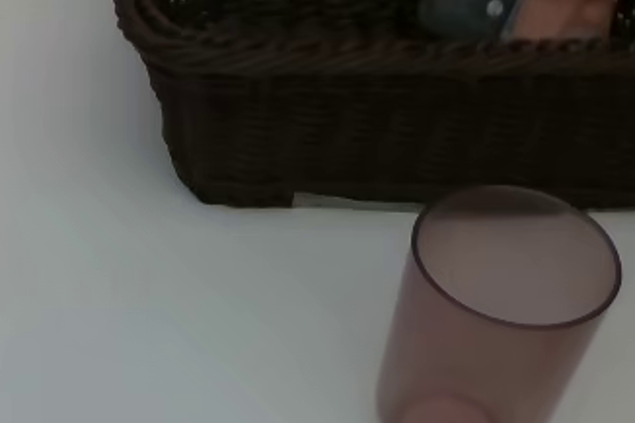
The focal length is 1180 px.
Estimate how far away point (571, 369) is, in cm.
40.6
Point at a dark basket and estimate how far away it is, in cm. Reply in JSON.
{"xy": [267, 6], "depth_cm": 63.3}
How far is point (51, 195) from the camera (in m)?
0.54
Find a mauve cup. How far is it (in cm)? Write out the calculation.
Location: (509, 289)
Edge pixels: (401, 285), (569, 377)
Size in the image = √((569 - 401)² + (377 - 285)²) = 192 px
Actual size ≈ 6.4 cm
Depth = focal length · actual size / size in the image = 1180 · 6.4 / 192 = 39.3 cm
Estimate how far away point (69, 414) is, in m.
0.46
